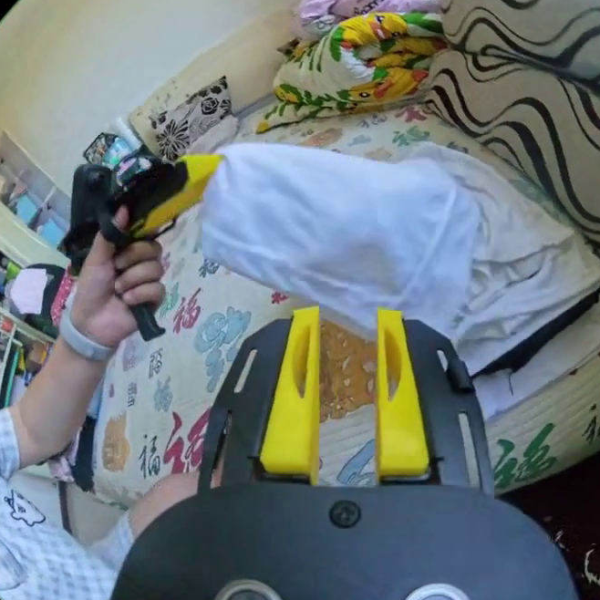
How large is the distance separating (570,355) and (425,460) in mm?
278

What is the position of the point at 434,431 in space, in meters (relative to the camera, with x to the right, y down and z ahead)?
(0.036, 0.036, 0.058)

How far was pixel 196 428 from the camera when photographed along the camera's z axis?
401 millimetres

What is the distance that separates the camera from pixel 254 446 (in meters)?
0.063

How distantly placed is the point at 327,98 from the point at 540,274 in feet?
3.003

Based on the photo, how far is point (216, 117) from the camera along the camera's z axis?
4.514ft

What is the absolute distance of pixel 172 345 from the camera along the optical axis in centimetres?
55.0

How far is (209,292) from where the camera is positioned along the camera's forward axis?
1.869 ft

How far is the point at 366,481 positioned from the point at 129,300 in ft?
1.055

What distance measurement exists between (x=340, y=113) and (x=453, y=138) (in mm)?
498

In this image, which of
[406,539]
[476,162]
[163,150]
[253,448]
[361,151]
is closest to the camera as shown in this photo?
[406,539]

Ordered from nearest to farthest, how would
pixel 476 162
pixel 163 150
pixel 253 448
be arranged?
pixel 253 448 < pixel 476 162 < pixel 163 150

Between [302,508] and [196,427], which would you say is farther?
[196,427]

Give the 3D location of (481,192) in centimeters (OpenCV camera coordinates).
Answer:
(22.6, -14.4, 26.0)

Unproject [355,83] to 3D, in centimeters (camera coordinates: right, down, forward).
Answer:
(13.2, -65.0, 60.0)

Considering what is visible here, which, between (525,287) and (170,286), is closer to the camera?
(525,287)

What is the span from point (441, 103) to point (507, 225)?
511mm

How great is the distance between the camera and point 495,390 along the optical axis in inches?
8.32

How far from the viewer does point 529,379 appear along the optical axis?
191 millimetres

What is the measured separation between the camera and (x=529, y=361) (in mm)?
195

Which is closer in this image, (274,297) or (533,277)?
(533,277)

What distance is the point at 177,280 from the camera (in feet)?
2.257

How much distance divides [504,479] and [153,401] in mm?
640
